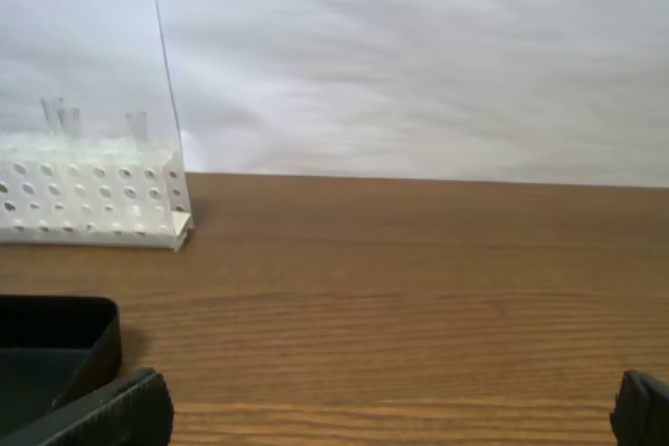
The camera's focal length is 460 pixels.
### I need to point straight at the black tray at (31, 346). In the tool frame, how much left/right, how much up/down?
left 0.263 metres; down 0.140 metres

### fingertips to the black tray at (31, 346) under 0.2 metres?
no

